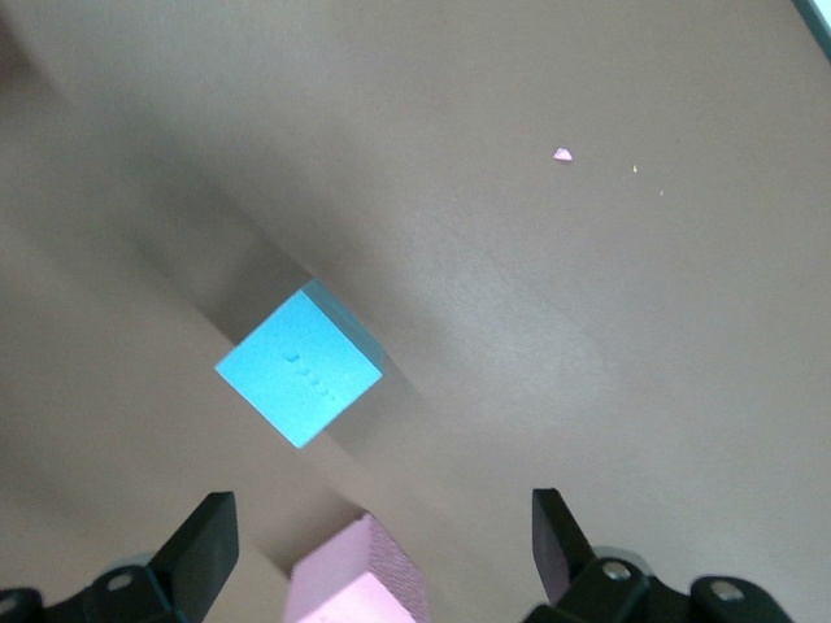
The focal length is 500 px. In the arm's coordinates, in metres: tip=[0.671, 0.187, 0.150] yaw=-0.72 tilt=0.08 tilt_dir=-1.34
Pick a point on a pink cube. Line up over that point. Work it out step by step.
Pink cube: at (359, 578)
Where the gripper would land: (382, 370)
Gap right in the image ≈ -0.015 m
Gap up in the image ≈ -0.102 m
Image right, in the arm's axes = (cos(yaw), sin(yaw)) = (cos(-0.72), sin(-0.72)) = (0.752, -0.659)
Image up, in the arm's axes = (-sin(yaw), cos(yaw)) = (0.659, 0.752)
Move = gap right × image right + gap up × image up = -0.015 × (0.752, -0.659) + (-0.102) × (0.659, 0.752) = (-0.078, -0.067) m
Target = tip + move = (0.671, 0.187) + (-0.078, -0.067) = (0.593, 0.120) m
Length of the move = √((-0.078)² + (-0.067)²) = 0.103 m
Lined up to begin with (within 0.02 m)? 0.103 ≥ 0.02, so no
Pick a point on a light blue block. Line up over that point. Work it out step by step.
Light blue block: at (309, 360)
Where the gripper would land: (382, 370)
Gap right in the image ≈ -0.036 m
Gap up in the image ≈ 0.023 m
Image right, in the arm's axes = (cos(yaw), sin(yaw)) = (cos(-0.72), sin(-0.72)) = (0.752, -0.659)
Image up, in the arm's axes = (-sin(yaw), cos(yaw)) = (0.659, 0.752)
Move = gap right × image right + gap up × image up = -0.036 × (0.752, -0.659) + 0.023 × (0.659, 0.752) = (-0.012, 0.041) m
Target = tip + move = (0.671, 0.187) + (-0.012, 0.041) = (0.659, 0.228) m
Length of the move = √((-0.012)² + 0.041²) = 0.043 m
Lined up to begin with (within 0.02 m)? 0.043 ≥ 0.02, so no
